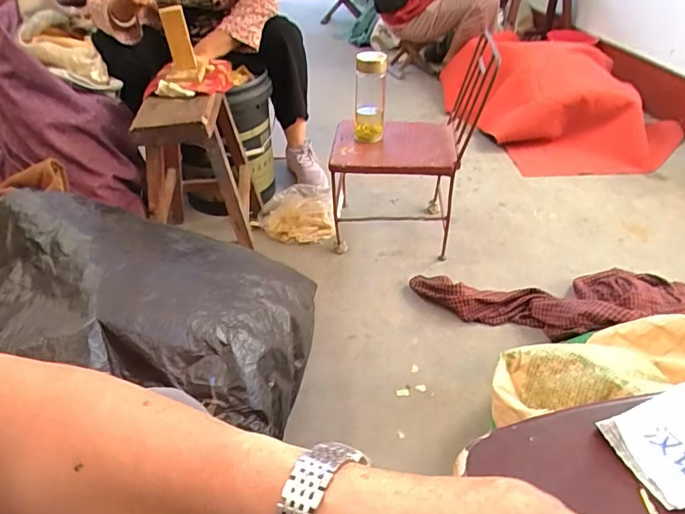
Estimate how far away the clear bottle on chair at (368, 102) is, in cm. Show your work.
Opposite edges: (372, 50), (368, 143)
Actual size: about 22.7 cm
Size in the image = sqrt((372 - 368)^2 + (143 - 50)^2) = 93 px
Focal length: about 480 px
Depth = focal length * actual size / size in the image = 480 * 22.7 / 93 = 117.2 cm
